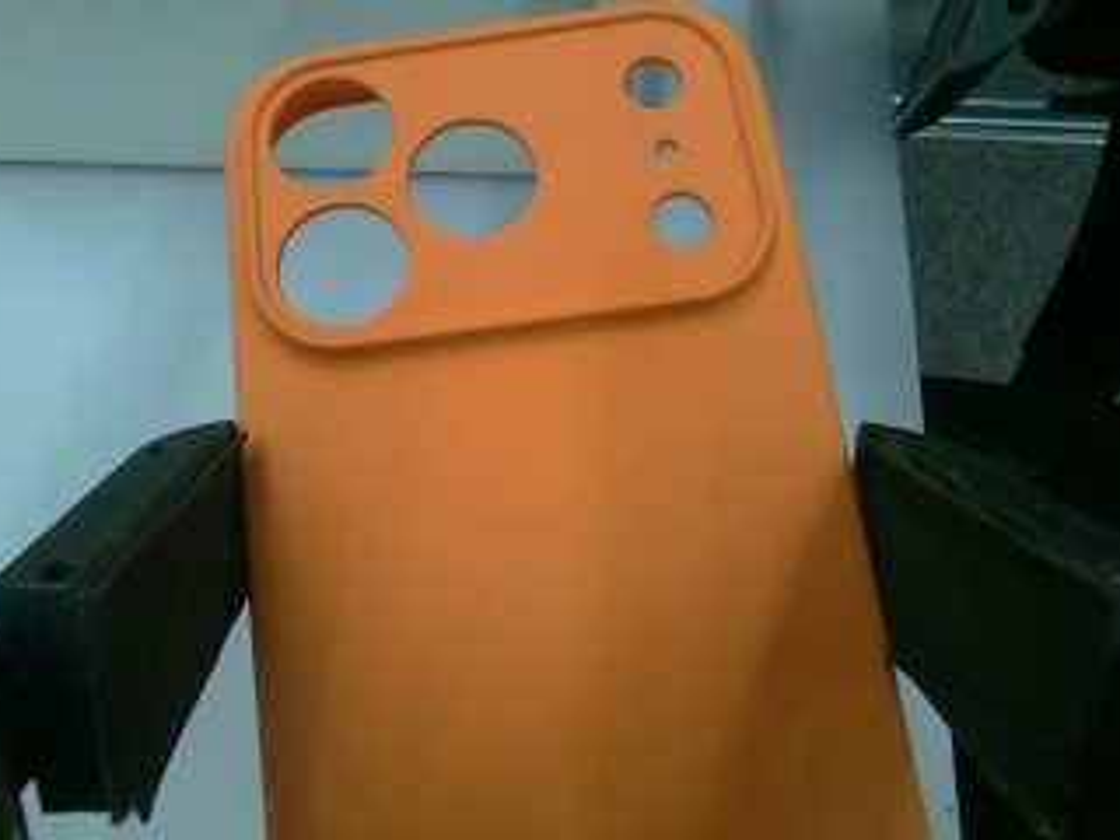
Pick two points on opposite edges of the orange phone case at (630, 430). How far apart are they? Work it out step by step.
Physical span: about 6.9 cm
Edges: (245, 456), (839, 417)
Span in pixels = sqrt((839 - 245)^2 + (456 - 417)^2) = 595 px
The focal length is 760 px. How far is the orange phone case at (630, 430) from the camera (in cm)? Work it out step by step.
Depth = focal length * physical span / span in pixels = 760 * 6.9 / 595 = 8.8 cm
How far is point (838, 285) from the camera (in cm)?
24.0
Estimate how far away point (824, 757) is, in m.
0.079
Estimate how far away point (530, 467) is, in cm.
8.7
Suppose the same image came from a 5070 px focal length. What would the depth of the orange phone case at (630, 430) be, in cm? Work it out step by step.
Depth = focal length * physical span / span in pixels = 5070 * 6.9 / 595 = 58.8 cm
